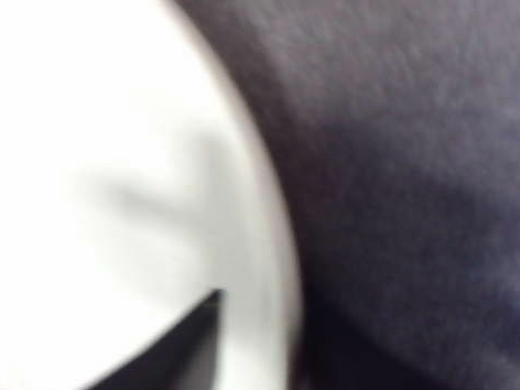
What forward advance puts the fingertips level with the plate near (66, 158), in cm? Just the number.
4.6
Does the plate near (66, 158) lie left or right of the jaws?
left
Along the gripper frame's vertical axis, how far is the plate near (66, 158) from where the gripper points, in cm? Just the number. Positive means down.
-2.8
